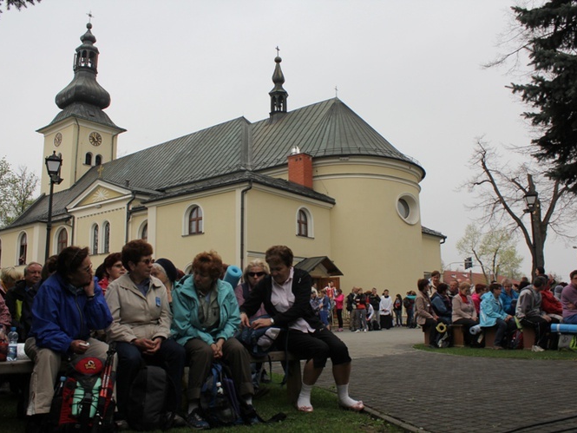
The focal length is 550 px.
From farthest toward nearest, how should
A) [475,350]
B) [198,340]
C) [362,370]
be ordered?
[475,350], [362,370], [198,340]

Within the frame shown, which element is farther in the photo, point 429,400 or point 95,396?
point 429,400

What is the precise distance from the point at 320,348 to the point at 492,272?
59462 mm

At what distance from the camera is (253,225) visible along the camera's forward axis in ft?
87.5

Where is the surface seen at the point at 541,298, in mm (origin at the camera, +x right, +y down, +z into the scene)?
(5601, 1822, 12182)

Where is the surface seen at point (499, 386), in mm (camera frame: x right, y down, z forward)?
(2701, 2179, 7050)

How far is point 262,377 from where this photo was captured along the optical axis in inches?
323

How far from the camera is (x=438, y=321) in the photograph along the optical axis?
13.2m

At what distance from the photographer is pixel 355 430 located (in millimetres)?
5007

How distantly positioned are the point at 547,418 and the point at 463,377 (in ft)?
8.83

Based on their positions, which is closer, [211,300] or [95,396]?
[95,396]

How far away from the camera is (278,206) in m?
28.3

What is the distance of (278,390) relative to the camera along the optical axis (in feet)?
24.4

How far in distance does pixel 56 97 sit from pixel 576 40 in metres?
45.5

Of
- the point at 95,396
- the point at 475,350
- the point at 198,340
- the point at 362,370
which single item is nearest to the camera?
the point at 95,396

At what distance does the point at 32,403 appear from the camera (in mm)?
4694

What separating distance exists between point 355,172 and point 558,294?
17.2m

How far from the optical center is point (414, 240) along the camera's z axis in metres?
32.8

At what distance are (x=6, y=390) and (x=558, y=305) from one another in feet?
36.5

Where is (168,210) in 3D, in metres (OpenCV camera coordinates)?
(-6.52, -0.33, 29.63)

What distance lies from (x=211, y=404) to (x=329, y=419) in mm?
1182

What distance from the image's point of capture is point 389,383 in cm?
761
